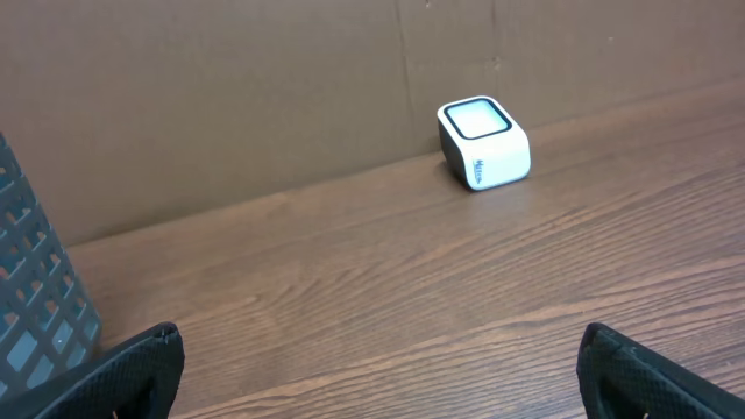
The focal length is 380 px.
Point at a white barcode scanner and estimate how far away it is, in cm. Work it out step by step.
Position in the image: (482, 135)
Edges: (443, 153), (522, 130)
Size in pixels = sqrt((522 - 443)**2 + (153 - 130)**2) = 82 px
Actual size ~ 10.8 cm
Depth = focal length * actual size / size in pixels = 380 * 10.8 / 82 = 50.0 cm
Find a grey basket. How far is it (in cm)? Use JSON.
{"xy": [50, 321], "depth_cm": 28.0}
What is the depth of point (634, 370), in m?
0.069
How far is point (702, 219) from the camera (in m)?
0.366
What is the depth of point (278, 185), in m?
0.635
